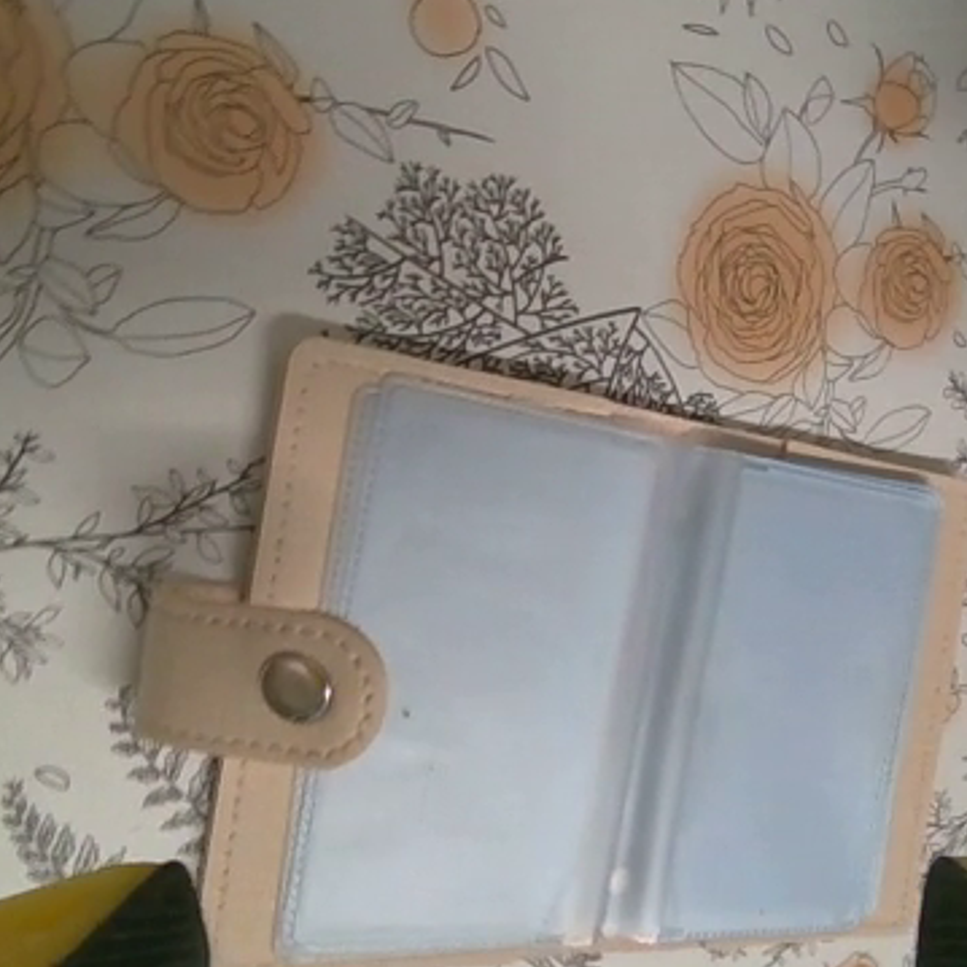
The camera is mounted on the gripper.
**Question:** In an unaltered print of this photo, which half, left or right, should you tell a friend to check for the metal snap?
**Answer:** left

**Question:** Suppose a life-size photo of the metal snap is scaled to the real-world size of the card holder at (634, 645). Does it get enlarged?
**Answer:** yes

**Question:** Would a computed width ratio of the card holder at (634, 645) over the metal snap above one be a mistake?
**Answer:** no

